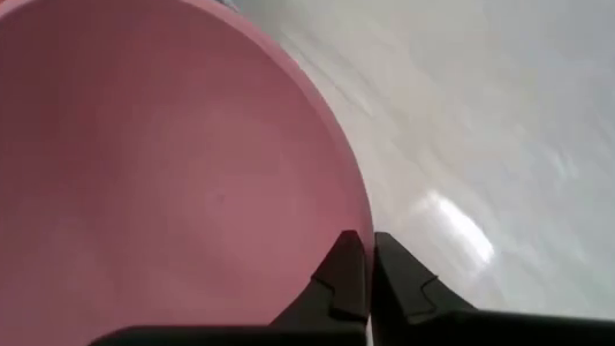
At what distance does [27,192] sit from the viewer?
5.60 inches

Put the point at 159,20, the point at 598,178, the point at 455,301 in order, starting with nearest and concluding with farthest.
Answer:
the point at 455,301, the point at 159,20, the point at 598,178

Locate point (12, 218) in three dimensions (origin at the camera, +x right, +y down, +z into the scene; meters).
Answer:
(-0.110, 0.017, 0.140)

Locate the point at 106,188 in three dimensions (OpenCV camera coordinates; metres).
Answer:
(-0.081, 0.006, 0.152)

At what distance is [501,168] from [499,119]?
0.041 m

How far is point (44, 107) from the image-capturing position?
0.442 ft

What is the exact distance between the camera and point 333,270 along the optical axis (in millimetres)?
77

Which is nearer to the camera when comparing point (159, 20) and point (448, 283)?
point (159, 20)

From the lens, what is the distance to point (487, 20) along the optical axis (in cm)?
31.5

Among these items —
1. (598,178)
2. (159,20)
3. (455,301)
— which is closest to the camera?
(455,301)

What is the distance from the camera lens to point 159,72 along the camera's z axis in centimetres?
12.9

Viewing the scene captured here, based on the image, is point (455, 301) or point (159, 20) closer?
point (455, 301)

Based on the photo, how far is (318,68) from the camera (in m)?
0.362

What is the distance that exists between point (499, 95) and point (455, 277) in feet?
0.476

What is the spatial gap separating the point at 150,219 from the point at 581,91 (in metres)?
0.293

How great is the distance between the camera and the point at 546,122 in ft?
0.857

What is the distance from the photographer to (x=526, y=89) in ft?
0.908

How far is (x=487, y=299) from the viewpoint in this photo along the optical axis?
0.230 m

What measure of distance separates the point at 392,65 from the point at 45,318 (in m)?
0.300

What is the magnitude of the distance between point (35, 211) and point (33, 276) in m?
0.025

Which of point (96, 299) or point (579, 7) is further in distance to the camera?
point (579, 7)

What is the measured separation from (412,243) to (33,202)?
0.218m

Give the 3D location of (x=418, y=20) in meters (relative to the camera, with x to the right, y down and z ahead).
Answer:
(0.102, -0.140, 0.342)
